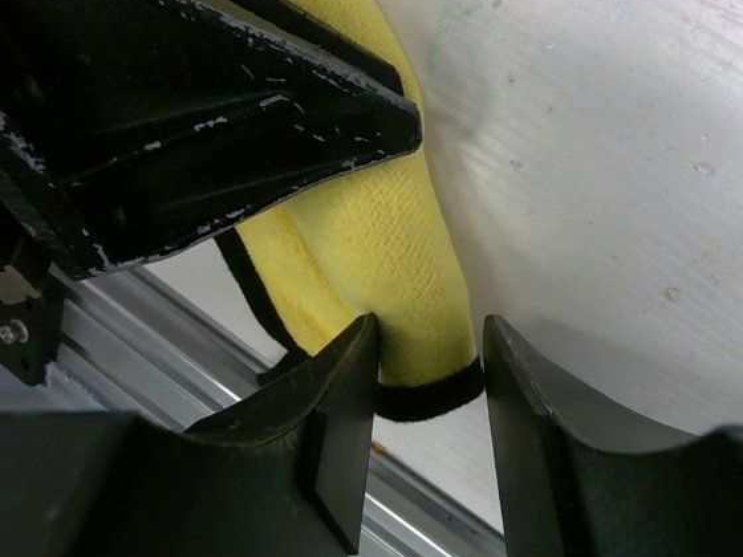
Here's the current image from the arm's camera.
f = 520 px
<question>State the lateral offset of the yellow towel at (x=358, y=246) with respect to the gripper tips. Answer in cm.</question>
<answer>Roughly 2.0 cm left.</answer>
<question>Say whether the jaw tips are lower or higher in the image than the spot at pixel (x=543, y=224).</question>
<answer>In the image, the jaw tips appear lower than the spot at pixel (x=543, y=224).</answer>
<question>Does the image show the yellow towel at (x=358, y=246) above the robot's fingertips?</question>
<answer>Yes.</answer>
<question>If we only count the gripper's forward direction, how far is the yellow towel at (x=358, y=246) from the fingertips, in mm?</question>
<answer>17 mm along the approach axis.</answer>
